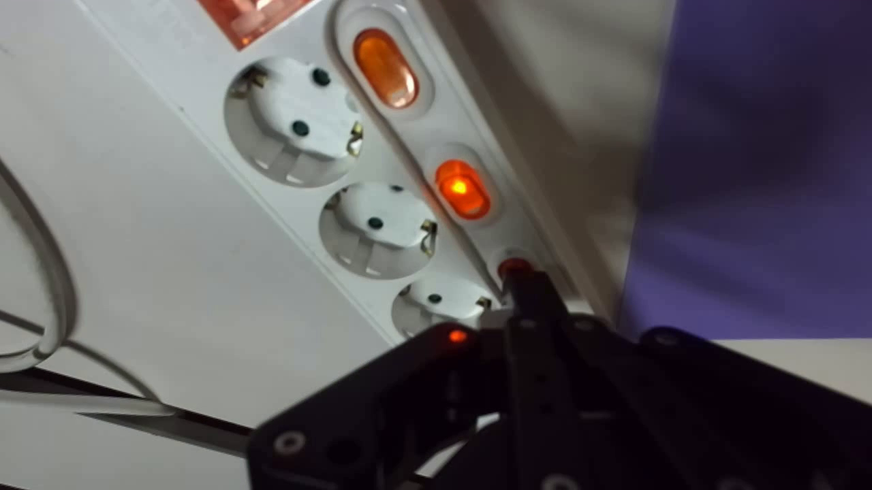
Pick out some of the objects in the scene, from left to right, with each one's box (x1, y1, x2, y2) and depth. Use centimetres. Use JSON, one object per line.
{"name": "white cable", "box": [0, 161, 175, 416], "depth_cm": 23.0}
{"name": "white power strip", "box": [82, 0, 559, 342], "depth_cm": 15.5}
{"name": "purple sheet", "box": [619, 0, 872, 339], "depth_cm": 19.4}

